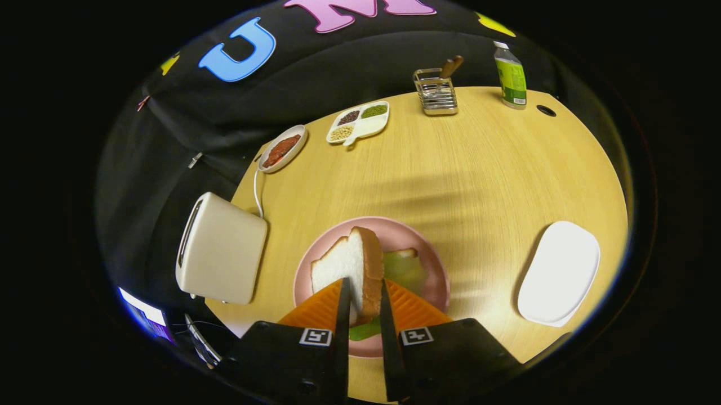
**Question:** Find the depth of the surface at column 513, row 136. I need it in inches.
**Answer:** Maybe 8.6 inches.

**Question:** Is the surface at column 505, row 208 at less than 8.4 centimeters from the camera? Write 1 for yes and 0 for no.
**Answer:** 0

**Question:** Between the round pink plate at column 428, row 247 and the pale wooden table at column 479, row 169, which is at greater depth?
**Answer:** That's the pale wooden table.

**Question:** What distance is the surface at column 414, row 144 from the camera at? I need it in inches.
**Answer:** I'd estimate 12.0 inches.

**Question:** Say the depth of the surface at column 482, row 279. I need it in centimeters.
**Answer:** The depth is 16.5 centimeters.

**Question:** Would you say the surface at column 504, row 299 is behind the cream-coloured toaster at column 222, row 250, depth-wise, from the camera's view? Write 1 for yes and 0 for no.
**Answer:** 0

